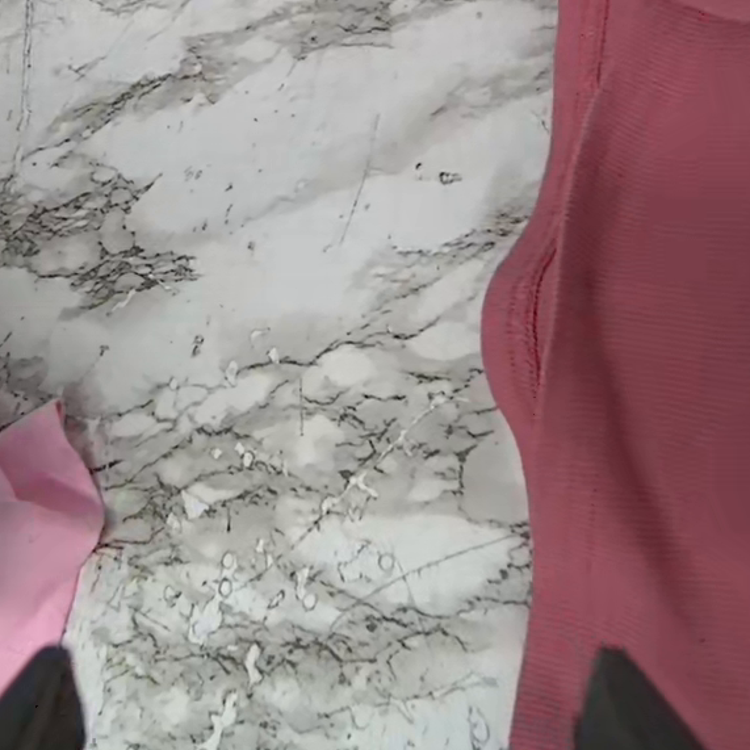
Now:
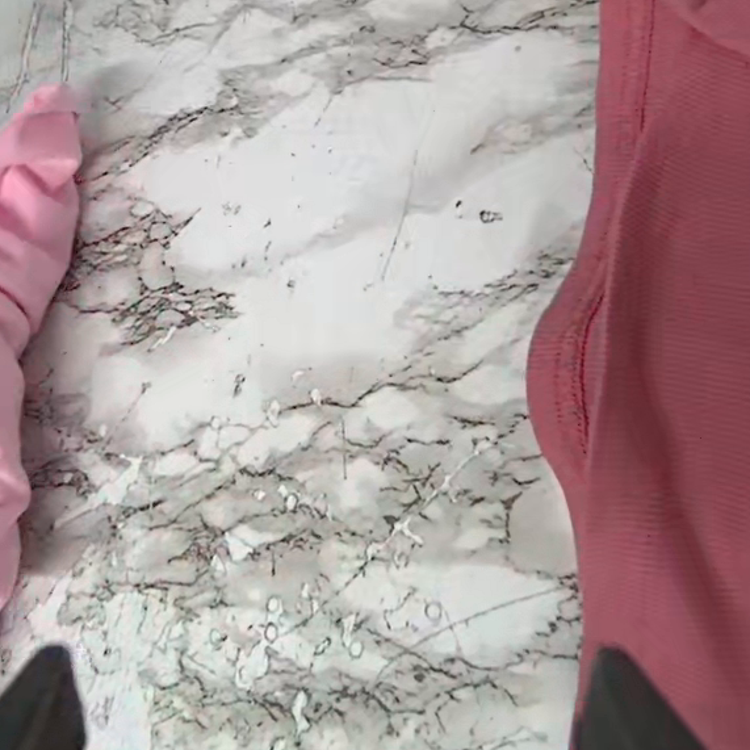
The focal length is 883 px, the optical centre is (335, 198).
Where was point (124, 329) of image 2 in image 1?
[83, 293]
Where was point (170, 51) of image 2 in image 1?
[134, 20]
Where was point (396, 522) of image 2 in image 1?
[351, 476]
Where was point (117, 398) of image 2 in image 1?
[75, 361]
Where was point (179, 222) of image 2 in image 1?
[140, 187]
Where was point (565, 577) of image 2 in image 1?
[516, 525]
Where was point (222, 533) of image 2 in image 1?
[178, 492]
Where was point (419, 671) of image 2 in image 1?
[372, 621]
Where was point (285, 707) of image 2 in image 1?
[238, 660]
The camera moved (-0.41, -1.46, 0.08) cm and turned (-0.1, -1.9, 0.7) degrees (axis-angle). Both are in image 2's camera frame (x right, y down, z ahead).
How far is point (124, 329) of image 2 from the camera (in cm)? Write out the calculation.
Same point in image 1: (83, 293)
Lens distortion: small, but non-square pixels can throw off triangulation
Estimated depth ≈ 39.2 cm
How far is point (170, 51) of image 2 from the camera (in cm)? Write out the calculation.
Same point in image 1: (134, 20)
Lens distortion: small, but non-square pixels can throw off triangulation
Estimated depth ≈ 45.7 cm
